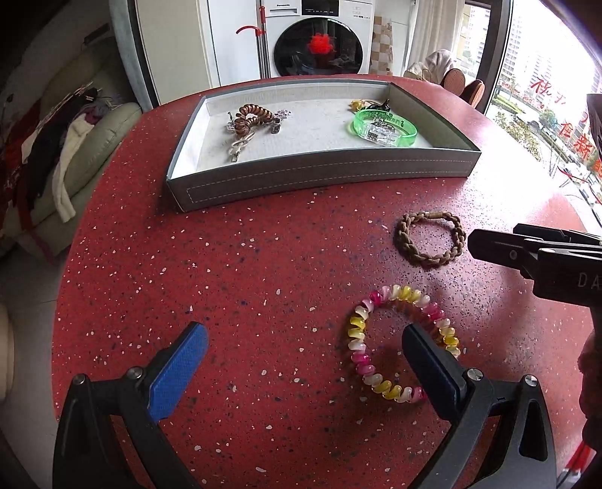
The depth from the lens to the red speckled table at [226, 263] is 0.15 m.
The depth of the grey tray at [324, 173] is 0.17 m.
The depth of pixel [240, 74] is 0.96 m.
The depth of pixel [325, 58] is 0.92 m.
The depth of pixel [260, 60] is 0.76 m.
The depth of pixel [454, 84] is 0.61 m.
